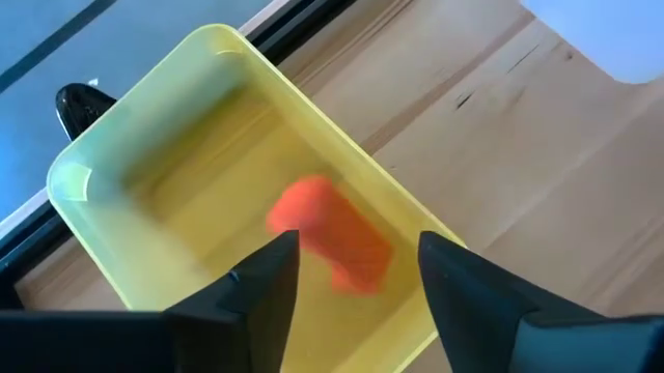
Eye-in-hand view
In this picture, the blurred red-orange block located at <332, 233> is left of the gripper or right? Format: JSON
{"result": "left"}
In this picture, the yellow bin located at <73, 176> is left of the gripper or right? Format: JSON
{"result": "left"}
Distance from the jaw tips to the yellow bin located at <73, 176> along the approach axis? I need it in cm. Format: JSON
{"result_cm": 7.5}
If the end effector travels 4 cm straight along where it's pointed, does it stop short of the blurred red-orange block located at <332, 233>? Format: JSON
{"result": true}
